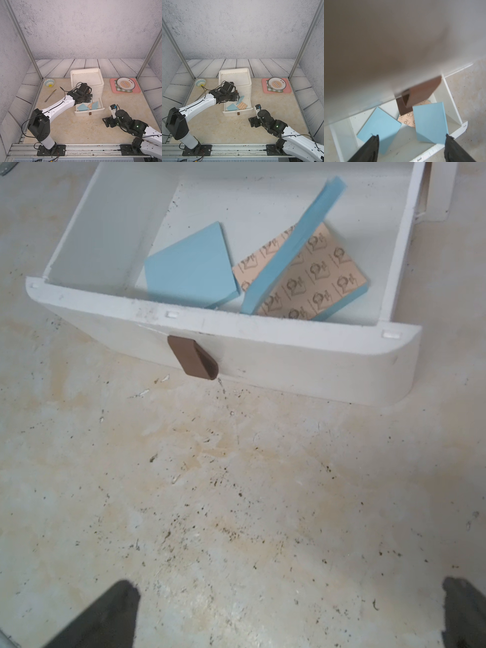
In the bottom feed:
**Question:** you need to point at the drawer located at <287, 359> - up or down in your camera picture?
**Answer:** up

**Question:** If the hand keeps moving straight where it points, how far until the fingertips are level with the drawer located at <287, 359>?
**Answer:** approx. 109 millimeters

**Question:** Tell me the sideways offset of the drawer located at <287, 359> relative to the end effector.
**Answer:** 5 millimeters left

